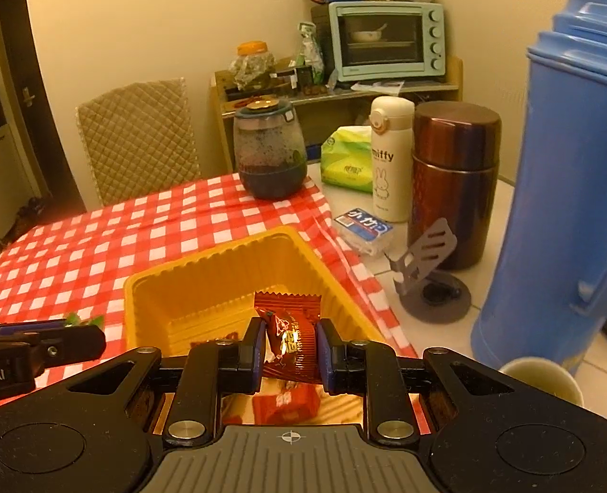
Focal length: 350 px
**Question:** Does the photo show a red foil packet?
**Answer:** Yes

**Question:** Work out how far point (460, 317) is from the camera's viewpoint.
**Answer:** Maybe 14.7 in.

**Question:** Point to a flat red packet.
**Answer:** (287, 405)

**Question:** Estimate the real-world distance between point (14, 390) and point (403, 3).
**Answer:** Roughly 54.1 in.

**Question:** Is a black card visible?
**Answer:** No

